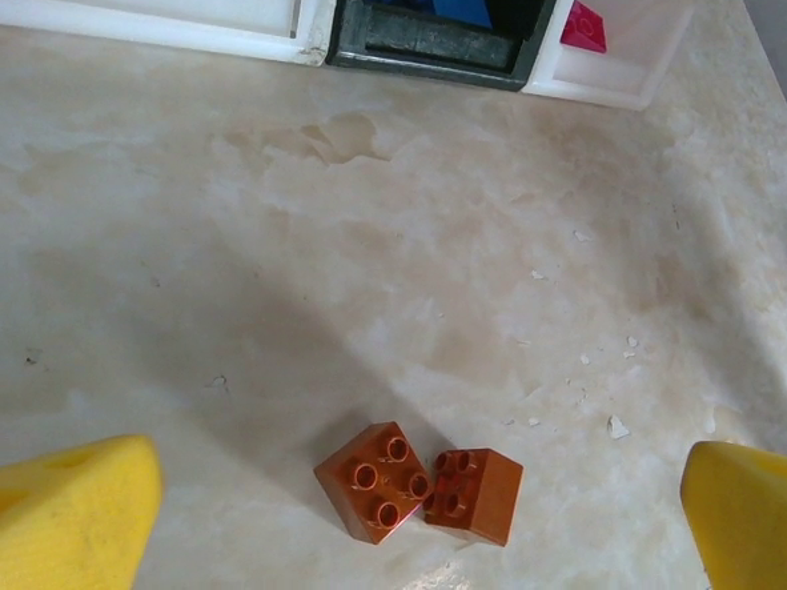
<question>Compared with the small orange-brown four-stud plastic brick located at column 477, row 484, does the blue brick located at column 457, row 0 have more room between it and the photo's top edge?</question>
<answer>no</answer>
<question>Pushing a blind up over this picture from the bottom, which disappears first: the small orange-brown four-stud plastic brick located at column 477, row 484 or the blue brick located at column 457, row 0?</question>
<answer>the small orange-brown four-stud plastic brick</answer>
